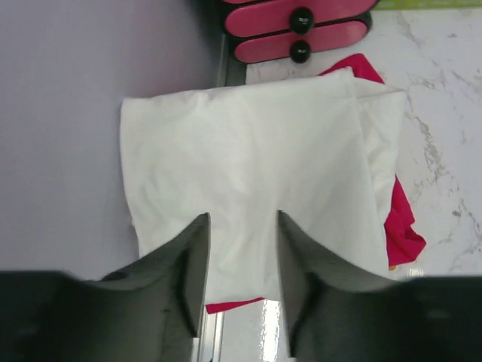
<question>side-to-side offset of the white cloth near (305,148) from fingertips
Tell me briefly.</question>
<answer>0.057 m right, more or less.</answer>
